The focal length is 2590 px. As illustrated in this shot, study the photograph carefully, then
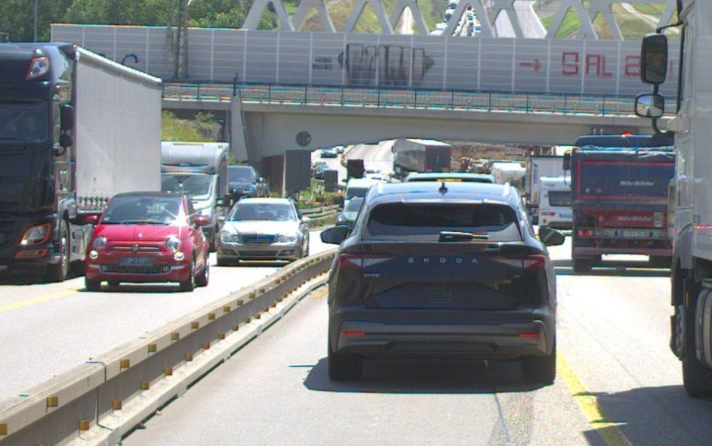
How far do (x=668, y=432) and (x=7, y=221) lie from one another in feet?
87.8

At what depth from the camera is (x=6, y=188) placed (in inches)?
1663

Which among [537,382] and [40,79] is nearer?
[537,382]

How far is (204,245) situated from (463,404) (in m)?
20.9

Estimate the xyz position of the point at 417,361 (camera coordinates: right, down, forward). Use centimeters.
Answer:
(47, 105, 1966)

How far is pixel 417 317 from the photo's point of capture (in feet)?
63.5

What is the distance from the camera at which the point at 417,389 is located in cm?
1981

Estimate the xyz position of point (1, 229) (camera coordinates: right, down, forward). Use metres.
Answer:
(-5.76, 0.11, 42.37)

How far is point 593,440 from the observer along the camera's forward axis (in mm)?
16163

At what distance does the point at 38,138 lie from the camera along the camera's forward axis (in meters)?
42.5

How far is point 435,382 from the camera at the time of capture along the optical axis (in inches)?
812

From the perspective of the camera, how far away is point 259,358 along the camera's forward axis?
76.2 ft

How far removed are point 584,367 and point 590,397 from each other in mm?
3309

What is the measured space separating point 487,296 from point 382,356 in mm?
931

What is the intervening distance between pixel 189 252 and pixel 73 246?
12.1 ft

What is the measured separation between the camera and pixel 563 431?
16727 millimetres

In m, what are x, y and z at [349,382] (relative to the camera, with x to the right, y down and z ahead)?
(-0.05, 1.25, 20.33)

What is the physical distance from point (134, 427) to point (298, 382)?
14.8ft

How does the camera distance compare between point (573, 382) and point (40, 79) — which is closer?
point (573, 382)

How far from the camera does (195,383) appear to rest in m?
18.7
